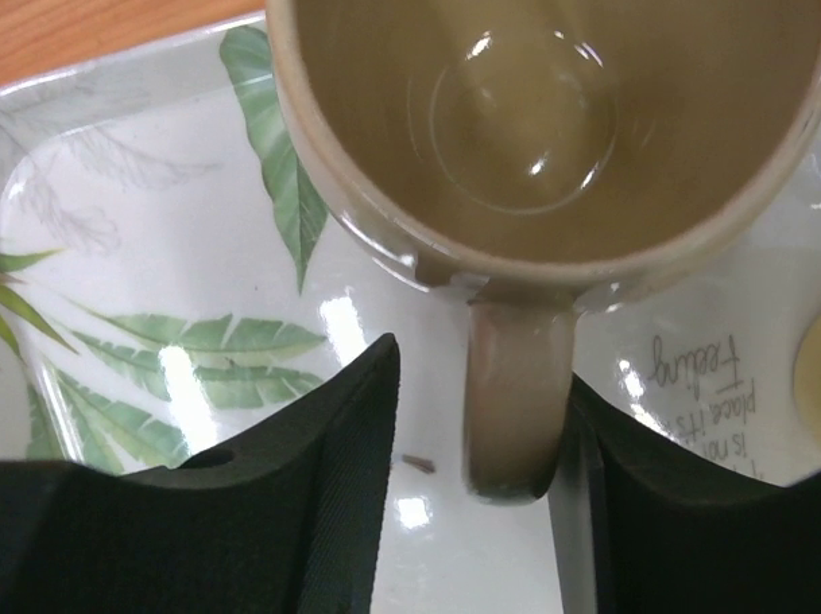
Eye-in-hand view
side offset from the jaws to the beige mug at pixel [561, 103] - Right 2.5 cm
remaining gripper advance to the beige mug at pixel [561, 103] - 5.9 cm
